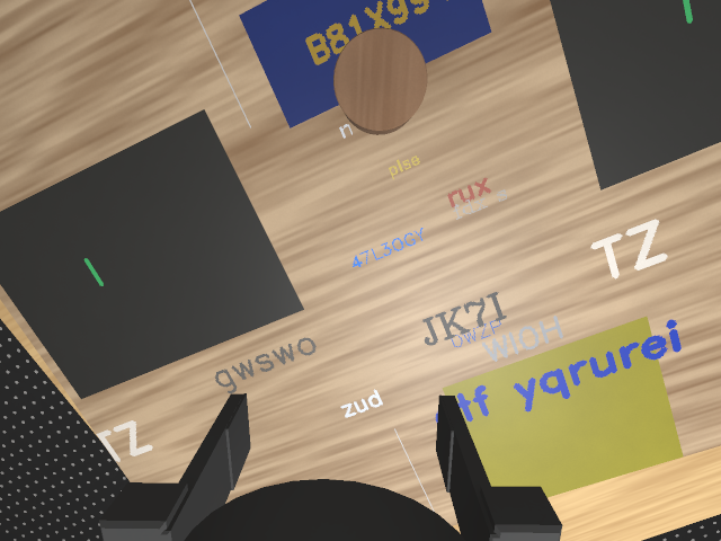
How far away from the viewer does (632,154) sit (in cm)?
17.9

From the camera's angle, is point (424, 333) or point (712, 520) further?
point (712, 520)

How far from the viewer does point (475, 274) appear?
0.645ft

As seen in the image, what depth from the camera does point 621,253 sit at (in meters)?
0.191

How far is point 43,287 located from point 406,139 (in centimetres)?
20.5

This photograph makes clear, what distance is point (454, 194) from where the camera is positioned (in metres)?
0.186

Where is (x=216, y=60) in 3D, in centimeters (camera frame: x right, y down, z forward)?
(-6.4, -9.4, 17.4)

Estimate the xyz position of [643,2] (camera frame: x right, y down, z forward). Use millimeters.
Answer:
(119, -112, 162)

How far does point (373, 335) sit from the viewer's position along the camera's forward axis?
20.8 centimetres

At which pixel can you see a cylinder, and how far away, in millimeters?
(380, 80), 149 millimeters

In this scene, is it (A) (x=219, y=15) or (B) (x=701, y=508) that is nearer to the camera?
(A) (x=219, y=15)

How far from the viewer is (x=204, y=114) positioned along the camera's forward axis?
7.08 inches

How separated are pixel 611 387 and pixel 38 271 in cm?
31.3

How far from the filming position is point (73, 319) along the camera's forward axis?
0.211 meters

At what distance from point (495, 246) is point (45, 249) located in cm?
23.0

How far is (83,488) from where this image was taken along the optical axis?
1.239 meters

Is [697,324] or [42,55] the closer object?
[42,55]

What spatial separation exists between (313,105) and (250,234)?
0.227 feet
